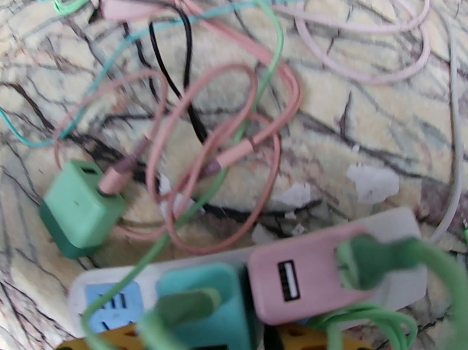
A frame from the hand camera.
### Is the horizontal gap from the green plug located at (365, 260) to the left edge bigger than half the image width?
Yes

### Of left or right, which half of the picture lacks the teal adapter located at (77, 216)?
Right

### Which way, left or right in the camera's view, would the teal adapter located at (77, 216) move if kicked on the side turned toward the pink adapter located at (296, 280)?
Left

### Pulled directly away from the camera, would the green plug located at (365, 260) lead the way ahead of the teal adapter located at (77, 216)?
No

